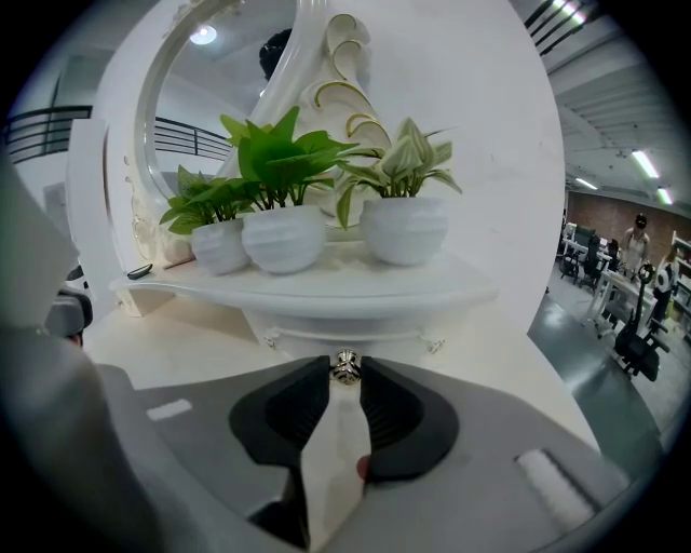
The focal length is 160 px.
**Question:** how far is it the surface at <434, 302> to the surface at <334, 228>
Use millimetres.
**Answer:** 150

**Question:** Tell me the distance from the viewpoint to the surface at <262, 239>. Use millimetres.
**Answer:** 91

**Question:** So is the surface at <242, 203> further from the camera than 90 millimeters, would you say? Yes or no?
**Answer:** yes

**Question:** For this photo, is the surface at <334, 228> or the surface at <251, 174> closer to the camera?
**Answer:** surface at <251, 174>

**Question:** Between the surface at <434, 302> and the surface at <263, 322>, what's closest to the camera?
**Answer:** surface at <434, 302>

